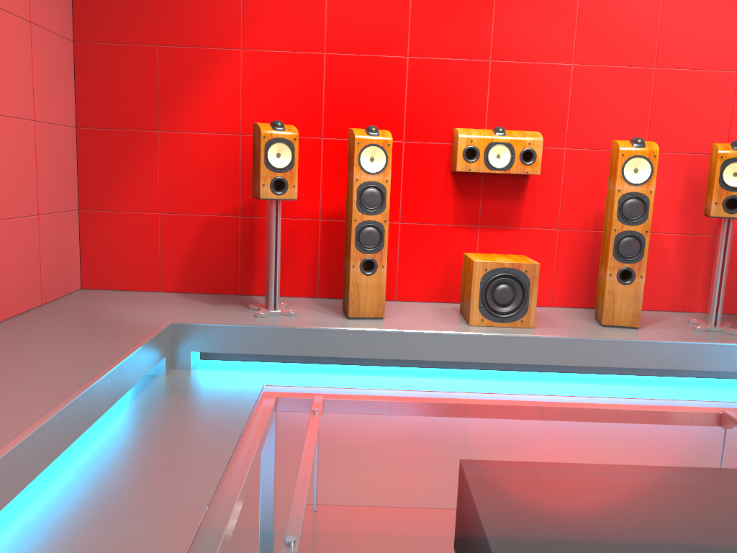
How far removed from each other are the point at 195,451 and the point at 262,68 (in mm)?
2401

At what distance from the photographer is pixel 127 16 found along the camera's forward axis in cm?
379

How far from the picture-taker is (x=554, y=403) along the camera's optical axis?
41.1 inches

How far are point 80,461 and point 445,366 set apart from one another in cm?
194

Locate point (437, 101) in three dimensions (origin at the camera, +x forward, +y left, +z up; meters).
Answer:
(3.88, -0.42, 1.06)

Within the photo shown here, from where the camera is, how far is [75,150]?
3896mm

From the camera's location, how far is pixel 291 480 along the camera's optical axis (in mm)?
748

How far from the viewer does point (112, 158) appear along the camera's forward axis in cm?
392

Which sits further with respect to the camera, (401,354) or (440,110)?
(440,110)

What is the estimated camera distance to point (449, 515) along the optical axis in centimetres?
69

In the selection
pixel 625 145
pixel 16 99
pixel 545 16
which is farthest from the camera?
pixel 545 16

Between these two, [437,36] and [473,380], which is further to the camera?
[437,36]

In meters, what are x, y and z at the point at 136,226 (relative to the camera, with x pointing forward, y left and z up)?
(3.98, 1.45, 0.31)

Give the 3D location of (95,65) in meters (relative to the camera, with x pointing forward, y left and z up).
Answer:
(3.83, 1.64, 1.27)

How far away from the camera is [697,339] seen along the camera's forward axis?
339 cm

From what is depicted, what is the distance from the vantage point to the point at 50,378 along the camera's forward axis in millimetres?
2370

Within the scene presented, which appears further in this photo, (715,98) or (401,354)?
(715,98)

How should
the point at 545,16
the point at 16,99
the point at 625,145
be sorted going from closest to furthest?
the point at 16,99, the point at 625,145, the point at 545,16

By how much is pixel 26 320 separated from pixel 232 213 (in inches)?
51.7

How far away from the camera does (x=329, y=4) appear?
379 centimetres

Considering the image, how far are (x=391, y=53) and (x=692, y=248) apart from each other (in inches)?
88.3

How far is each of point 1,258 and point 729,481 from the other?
3.26 metres

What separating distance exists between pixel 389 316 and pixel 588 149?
1.63m
